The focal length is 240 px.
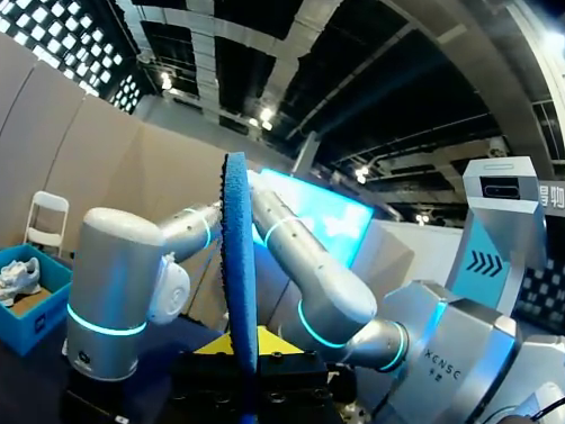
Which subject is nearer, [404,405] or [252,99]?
[404,405]

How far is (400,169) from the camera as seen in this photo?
262.17 inches

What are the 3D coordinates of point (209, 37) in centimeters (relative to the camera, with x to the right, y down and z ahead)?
(-146.6, -408.3, 421.1)

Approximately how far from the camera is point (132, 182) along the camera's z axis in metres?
2.23

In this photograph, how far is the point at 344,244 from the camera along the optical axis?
1.81 meters

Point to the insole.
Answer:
(238, 288)

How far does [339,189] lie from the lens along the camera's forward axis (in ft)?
27.06

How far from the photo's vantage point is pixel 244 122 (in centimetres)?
740.5

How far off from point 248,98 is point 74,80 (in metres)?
5.19

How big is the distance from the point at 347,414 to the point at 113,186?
3.52 meters

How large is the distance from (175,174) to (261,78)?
171.72 inches

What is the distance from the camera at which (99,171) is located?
201.6 cm

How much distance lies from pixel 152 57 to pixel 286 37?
4.40 metres

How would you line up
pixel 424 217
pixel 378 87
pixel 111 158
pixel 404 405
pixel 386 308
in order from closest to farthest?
pixel 404 405
pixel 386 308
pixel 111 158
pixel 378 87
pixel 424 217

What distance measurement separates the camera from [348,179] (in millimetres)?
8127

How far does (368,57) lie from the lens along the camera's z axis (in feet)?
12.16

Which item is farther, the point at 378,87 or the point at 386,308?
the point at 378,87

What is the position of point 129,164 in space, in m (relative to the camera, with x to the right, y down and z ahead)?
(-1.672, -0.577, 2.233)
